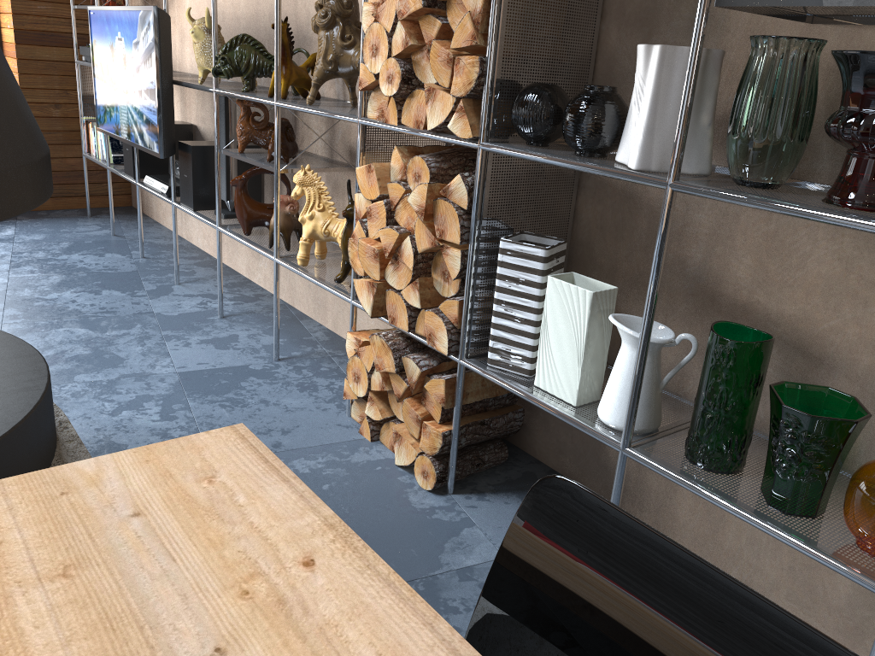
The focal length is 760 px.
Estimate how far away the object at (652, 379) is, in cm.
171.9
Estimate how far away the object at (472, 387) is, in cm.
221.8
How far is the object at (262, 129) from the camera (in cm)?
312.7
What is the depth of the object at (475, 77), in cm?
193.4
